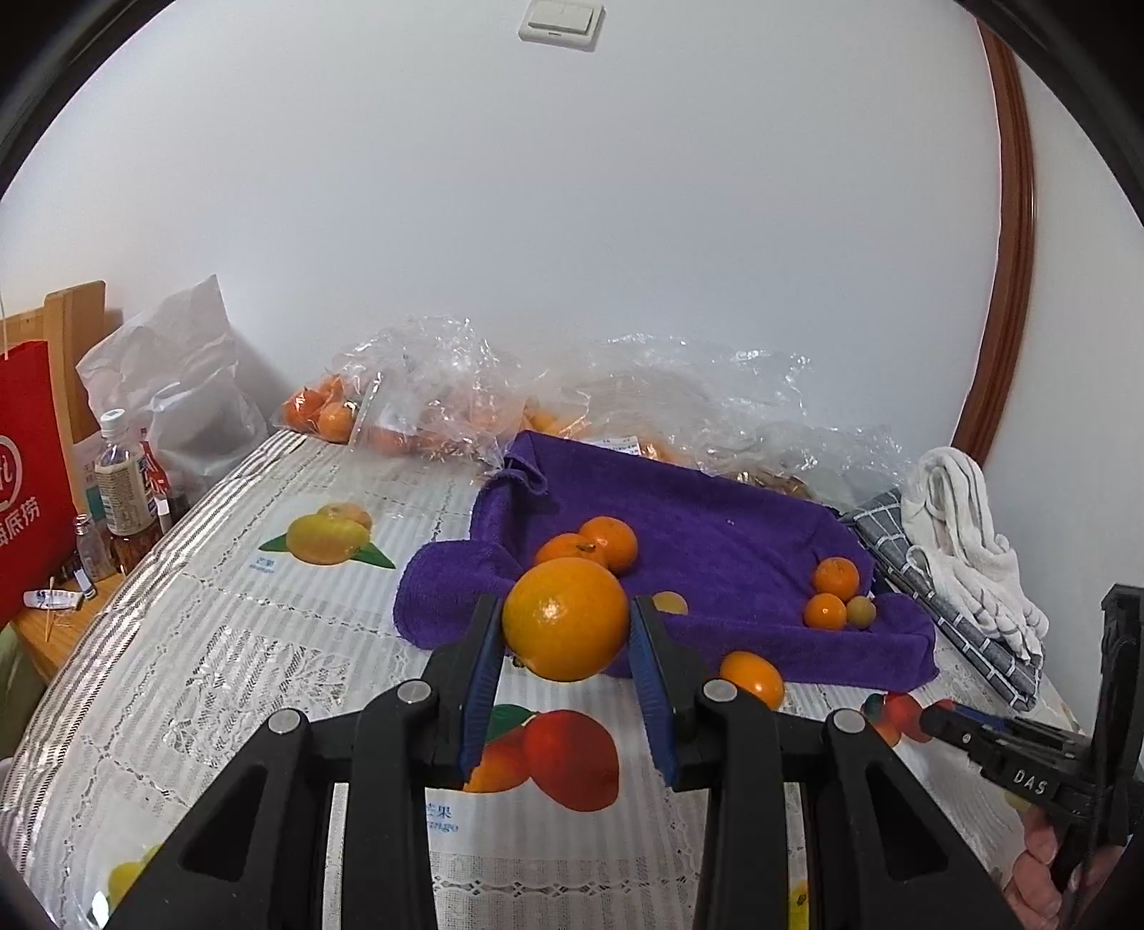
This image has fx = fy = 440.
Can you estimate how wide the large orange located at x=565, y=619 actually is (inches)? about 1.3 in
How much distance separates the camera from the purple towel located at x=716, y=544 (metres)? about 0.354 m
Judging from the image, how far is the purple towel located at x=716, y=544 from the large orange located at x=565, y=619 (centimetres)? about 27.9 cm
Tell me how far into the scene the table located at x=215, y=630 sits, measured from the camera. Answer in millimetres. about 160 mm
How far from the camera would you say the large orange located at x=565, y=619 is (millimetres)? about 106 mm
